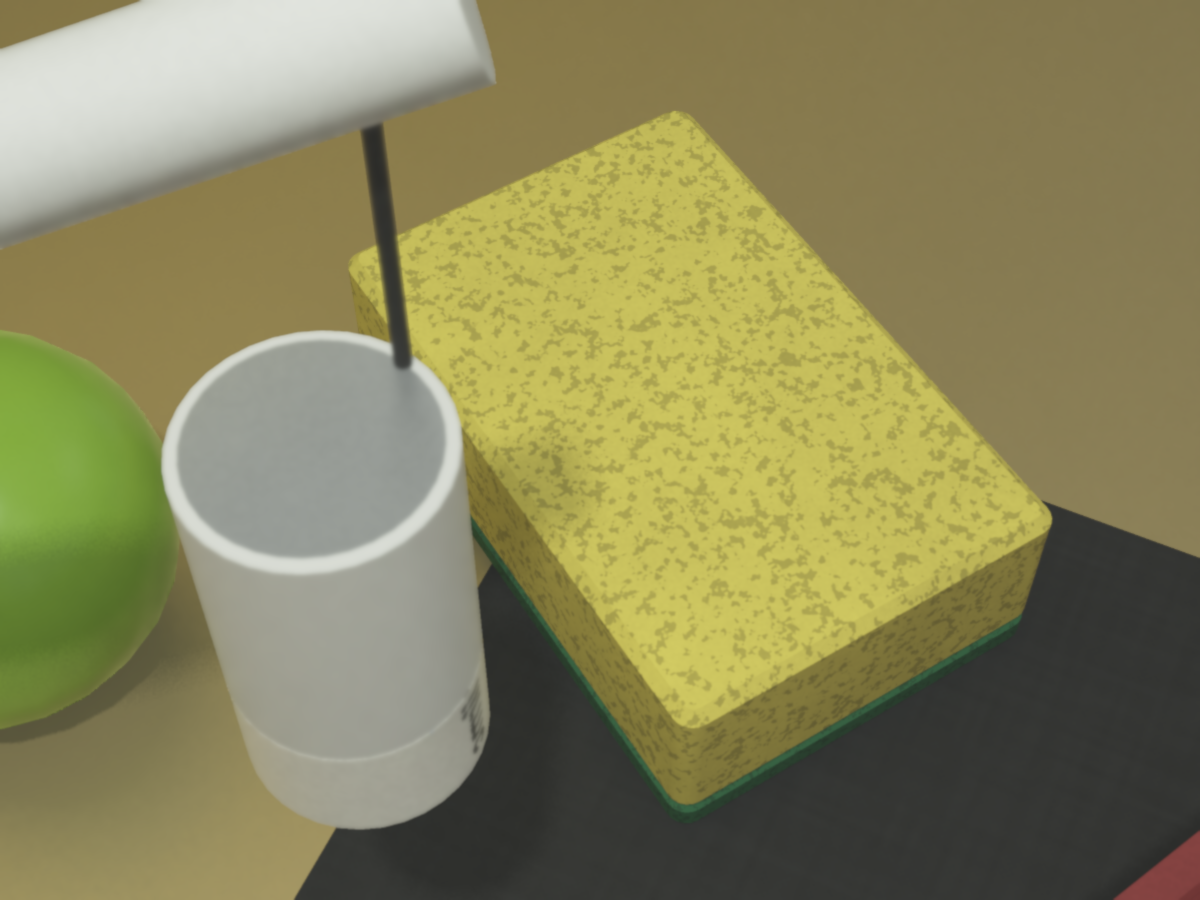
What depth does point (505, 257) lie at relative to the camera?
35.7 centimetres

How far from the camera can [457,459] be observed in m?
0.175

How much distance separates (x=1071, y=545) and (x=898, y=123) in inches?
4.27

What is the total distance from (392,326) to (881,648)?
0.165 meters

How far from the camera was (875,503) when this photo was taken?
32.6cm

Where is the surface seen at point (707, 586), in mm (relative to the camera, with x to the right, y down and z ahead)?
(17, 21, 317)

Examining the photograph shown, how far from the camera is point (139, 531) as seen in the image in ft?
1.043

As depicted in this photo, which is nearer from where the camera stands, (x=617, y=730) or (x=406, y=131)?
(x=617, y=730)

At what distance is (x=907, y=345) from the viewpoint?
0.392 metres

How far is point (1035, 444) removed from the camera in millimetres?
378

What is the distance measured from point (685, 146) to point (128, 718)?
14.3 centimetres

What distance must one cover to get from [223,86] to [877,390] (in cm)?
21.0

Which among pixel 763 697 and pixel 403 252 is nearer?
pixel 763 697

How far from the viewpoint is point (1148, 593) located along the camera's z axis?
1.177 ft

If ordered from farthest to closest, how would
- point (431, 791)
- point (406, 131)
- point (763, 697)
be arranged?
1. point (406, 131)
2. point (763, 697)
3. point (431, 791)

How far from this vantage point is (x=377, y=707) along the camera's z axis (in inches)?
7.42

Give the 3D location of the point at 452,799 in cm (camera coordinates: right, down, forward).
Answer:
(-2.4, 5.8, 33.6)
